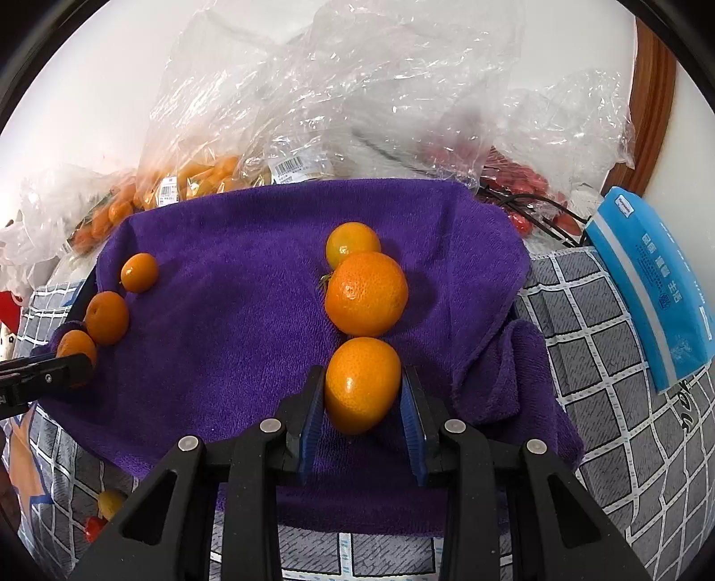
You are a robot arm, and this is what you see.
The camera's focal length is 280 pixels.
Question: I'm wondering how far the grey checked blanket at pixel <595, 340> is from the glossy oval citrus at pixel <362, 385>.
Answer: 15.8 cm

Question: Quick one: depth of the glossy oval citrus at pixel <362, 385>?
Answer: 9.7 cm

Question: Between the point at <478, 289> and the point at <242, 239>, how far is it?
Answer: 17.4 cm

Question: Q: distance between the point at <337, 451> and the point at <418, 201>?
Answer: 16.5 cm

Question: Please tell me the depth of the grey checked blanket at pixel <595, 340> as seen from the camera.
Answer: 13.3 cm

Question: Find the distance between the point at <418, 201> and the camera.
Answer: 18.4 cm

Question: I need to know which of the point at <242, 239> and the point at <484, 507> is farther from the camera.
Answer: the point at <242, 239>

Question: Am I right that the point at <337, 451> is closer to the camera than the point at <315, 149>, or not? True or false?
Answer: true

